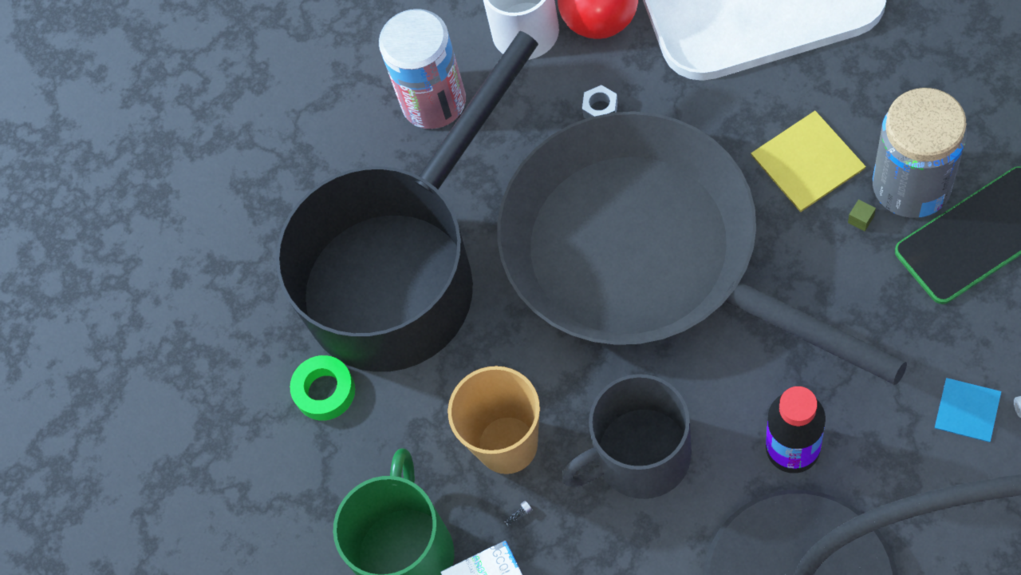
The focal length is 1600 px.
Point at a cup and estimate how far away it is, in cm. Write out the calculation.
Location: (496, 418)
Endpoints: (493, 366), (493, 470)
Apparent size = 470 − 366 = 104 px
True size ≈ 9.3 cm
Distance = focal length × true size / apparent size = 1600 × 9.3 / 104 = 143.1 cm
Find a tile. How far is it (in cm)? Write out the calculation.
Location: (967, 410)
Endpoints: (940, 403), (994, 416)
Apparent size = √((994 − 940)² + (416 − 403)²) = 56 px
True size ≈ 4.8 cm
Distance = focal length × true size / apparent size = 1600 × 4.8 / 56 = 137.1 cm
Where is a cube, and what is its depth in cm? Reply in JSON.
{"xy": [861, 215], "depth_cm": 148.6}
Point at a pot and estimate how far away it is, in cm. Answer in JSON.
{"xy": [388, 249], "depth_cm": 154.8}
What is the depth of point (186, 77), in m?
1.66
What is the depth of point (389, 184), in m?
1.50
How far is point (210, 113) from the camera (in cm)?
164.1
